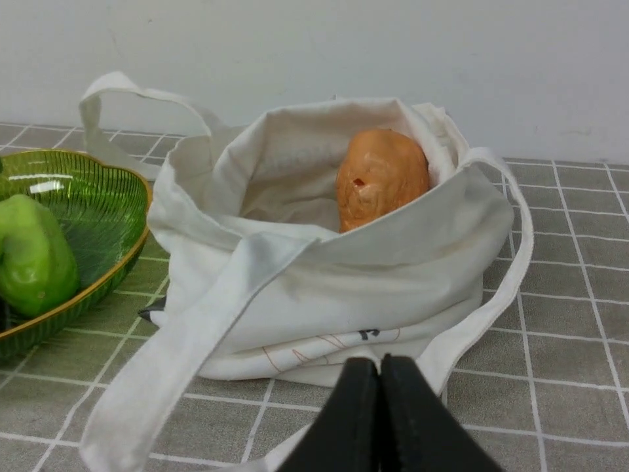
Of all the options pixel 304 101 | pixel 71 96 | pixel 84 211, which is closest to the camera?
pixel 84 211

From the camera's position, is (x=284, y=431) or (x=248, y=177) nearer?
(x=284, y=431)

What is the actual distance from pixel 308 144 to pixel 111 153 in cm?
19.7

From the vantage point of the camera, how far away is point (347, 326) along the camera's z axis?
313 millimetres

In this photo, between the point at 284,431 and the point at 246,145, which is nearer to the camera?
the point at 284,431

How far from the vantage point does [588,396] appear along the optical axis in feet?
1.02

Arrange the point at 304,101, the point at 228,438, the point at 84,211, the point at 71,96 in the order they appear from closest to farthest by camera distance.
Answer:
the point at 228,438 → the point at 84,211 → the point at 304,101 → the point at 71,96

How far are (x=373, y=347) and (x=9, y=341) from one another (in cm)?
19.1

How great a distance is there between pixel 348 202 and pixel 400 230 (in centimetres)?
8.7

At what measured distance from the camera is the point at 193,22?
22.07 inches

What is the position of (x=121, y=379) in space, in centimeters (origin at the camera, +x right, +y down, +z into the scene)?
(-6.7, 5.0, 21.2)

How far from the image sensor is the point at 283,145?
418 millimetres

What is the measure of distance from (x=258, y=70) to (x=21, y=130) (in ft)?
0.88

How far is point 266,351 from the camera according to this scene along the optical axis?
318 mm

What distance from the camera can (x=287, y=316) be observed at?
1.030ft

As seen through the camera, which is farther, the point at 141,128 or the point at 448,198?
the point at 141,128

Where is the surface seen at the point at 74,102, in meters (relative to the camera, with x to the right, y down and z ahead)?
(-0.245, -0.136, 0.635)

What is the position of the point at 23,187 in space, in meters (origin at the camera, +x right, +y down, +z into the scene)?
(-0.231, -0.038, 0.497)

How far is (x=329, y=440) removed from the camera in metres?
0.08

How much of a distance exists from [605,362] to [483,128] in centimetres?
28.5

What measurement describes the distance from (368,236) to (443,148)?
0.11 meters

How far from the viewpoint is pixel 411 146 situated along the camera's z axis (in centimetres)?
38.2

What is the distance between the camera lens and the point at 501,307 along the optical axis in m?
0.29
